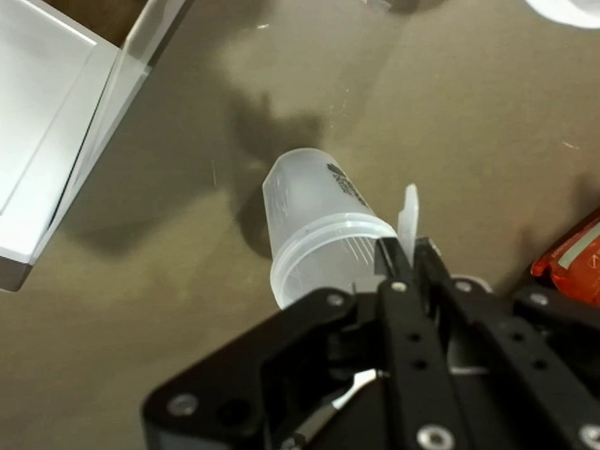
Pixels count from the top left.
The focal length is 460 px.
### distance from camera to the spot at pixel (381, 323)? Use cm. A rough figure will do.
11

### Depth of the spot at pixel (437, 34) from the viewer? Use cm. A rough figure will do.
35

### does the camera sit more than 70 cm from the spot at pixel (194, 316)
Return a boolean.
False

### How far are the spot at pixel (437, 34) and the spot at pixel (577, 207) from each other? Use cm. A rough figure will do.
27

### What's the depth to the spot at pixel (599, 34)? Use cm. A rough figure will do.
37

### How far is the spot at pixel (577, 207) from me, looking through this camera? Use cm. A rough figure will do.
48

